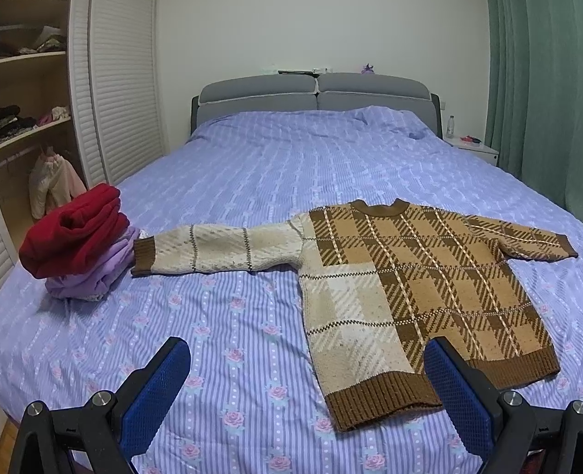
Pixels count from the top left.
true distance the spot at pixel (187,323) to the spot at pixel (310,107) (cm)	185
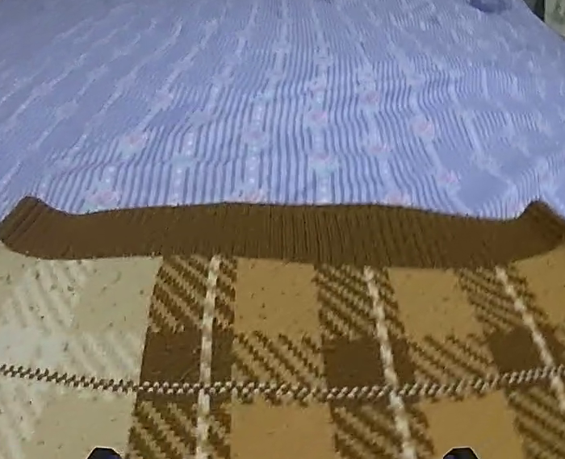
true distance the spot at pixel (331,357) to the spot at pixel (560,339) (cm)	12
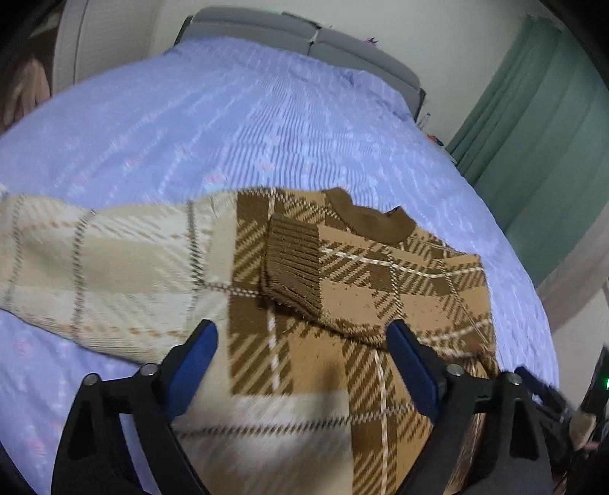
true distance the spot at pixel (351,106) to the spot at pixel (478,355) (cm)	81
